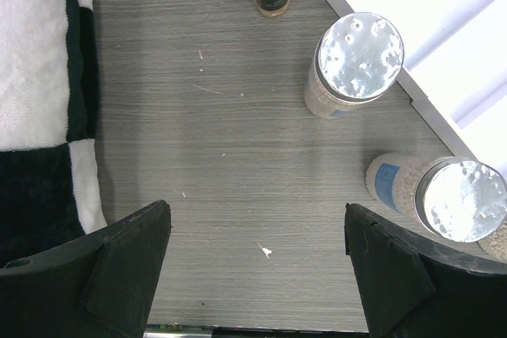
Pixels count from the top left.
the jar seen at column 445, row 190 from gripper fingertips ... 5.4 inches.
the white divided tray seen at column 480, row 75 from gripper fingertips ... 12.8 inches.
